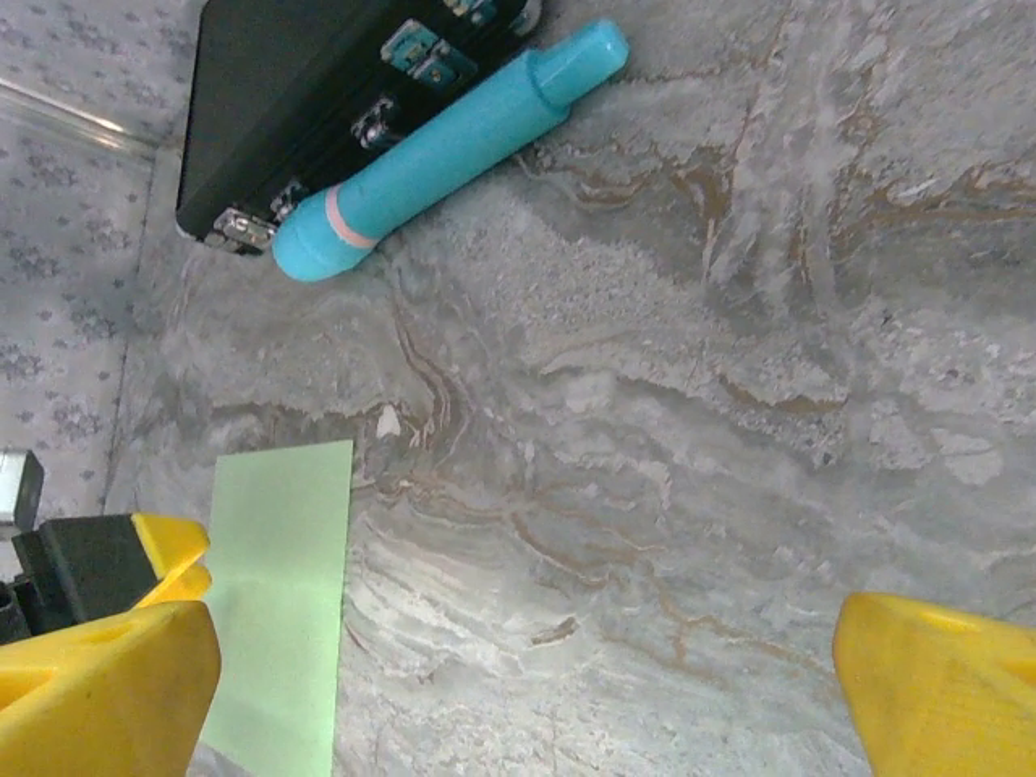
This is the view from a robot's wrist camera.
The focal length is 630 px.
The real-world distance between the teal tube at x=520, y=104 and the paper at x=279, y=525 is approximately 292 mm.
From the camera's viewpoint, the closer of the teal tube and the paper is the teal tube.
The estimated width of the teal tube is 32 mm.
